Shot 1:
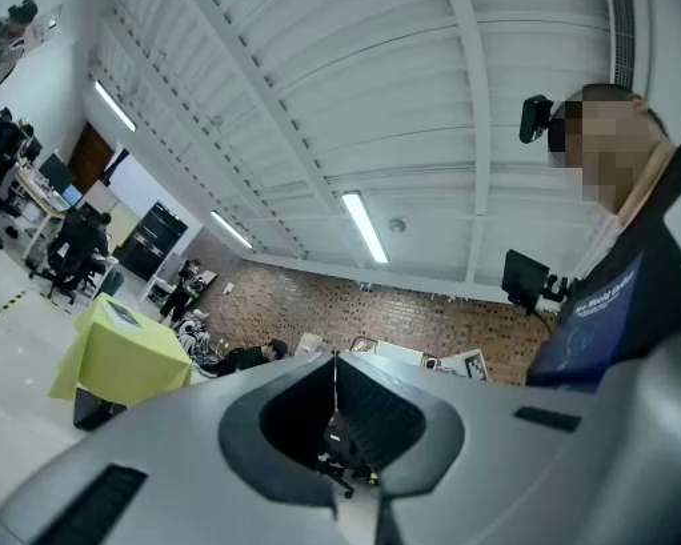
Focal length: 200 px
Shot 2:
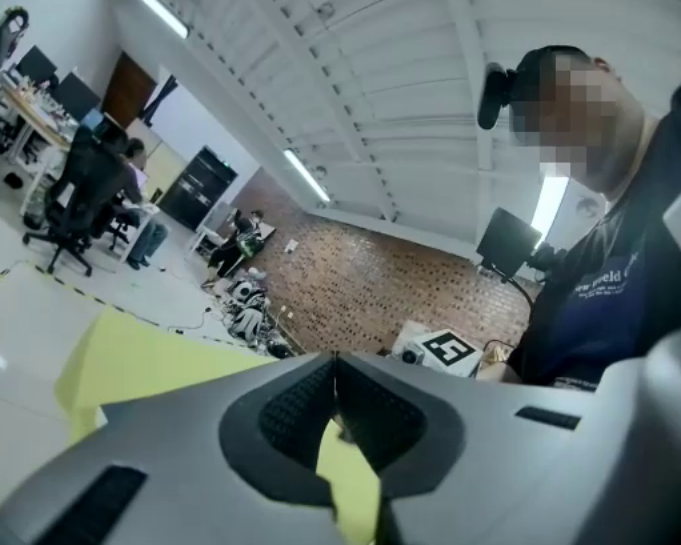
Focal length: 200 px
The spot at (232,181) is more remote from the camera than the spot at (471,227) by 4.61 m.
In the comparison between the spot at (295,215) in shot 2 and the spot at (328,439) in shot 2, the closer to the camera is the spot at (328,439) in shot 2.
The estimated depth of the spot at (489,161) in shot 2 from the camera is 1.38 m.
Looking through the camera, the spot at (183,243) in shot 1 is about 7.66 m away.
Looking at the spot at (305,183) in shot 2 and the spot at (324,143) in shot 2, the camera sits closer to the spot at (324,143) in shot 2.
